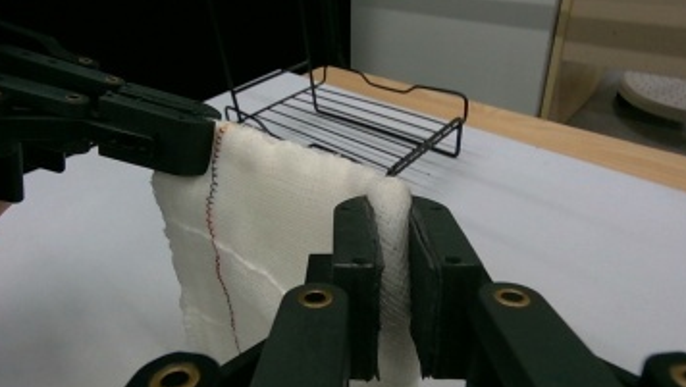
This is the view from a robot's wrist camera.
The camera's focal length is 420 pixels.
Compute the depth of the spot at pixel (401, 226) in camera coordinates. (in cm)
The camera is 9.5 centimeters from the spot at pixel (401, 226).
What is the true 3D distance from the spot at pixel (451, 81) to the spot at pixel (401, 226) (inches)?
64.6 inches or so.
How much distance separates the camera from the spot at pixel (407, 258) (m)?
The depth is 0.096 meters.
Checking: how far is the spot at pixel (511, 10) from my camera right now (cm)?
That's 134.2 centimeters.
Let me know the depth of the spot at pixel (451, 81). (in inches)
Its depth is about 63.9 inches.
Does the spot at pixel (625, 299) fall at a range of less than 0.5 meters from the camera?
yes
